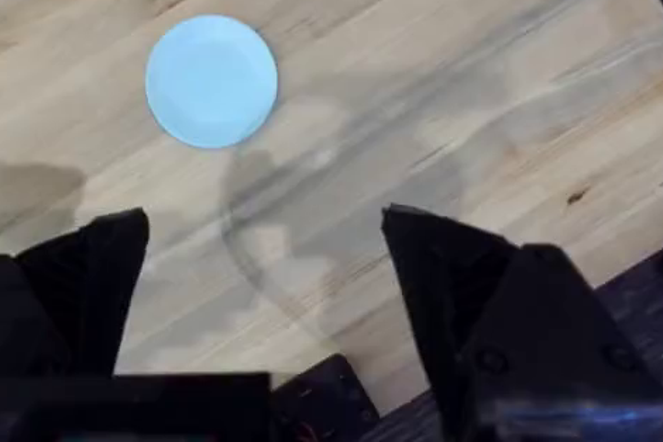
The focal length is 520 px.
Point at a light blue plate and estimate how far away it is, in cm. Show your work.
Location: (213, 68)
Endpoints: (146, 81), (277, 81)
Span in pixels = 277 - 146 = 131 px
True span ≈ 11.4 cm
Distance from the camera = focal length * true span / span in pixels = 520 * 11.4 / 131 = 45.3 cm
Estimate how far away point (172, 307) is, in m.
0.457
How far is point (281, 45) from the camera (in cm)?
45.4
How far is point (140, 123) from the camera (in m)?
0.456
